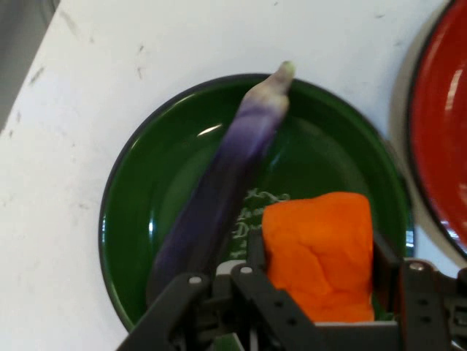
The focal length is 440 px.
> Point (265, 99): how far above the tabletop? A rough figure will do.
Its height is 5 cm.
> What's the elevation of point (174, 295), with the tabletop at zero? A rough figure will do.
Its height is 21 cm.
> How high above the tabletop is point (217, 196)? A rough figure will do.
Its height is 4 cm.
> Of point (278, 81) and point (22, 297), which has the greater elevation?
Point (278, 81) is higher.
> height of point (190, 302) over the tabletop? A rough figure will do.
Its height is 22 cm.
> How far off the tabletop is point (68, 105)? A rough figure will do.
Its height is 0 cm.
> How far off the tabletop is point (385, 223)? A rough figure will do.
It's 2 cm up.
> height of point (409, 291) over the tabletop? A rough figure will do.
It's 21 cm up.
